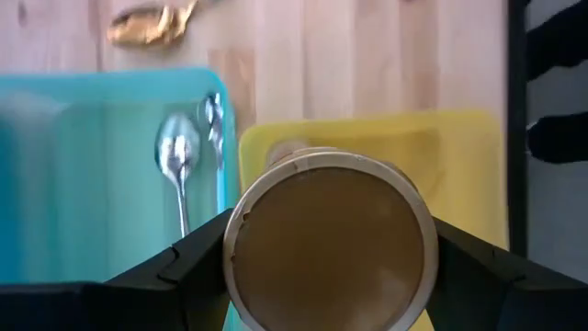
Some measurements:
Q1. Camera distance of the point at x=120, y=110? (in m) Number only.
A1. 0.273

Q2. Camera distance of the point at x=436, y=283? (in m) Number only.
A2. 0.082

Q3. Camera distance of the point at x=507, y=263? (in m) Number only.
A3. 0.066

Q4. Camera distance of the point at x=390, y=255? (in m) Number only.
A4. 0.079

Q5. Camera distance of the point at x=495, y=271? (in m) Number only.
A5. 0.063

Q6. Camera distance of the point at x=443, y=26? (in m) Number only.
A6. 0.270

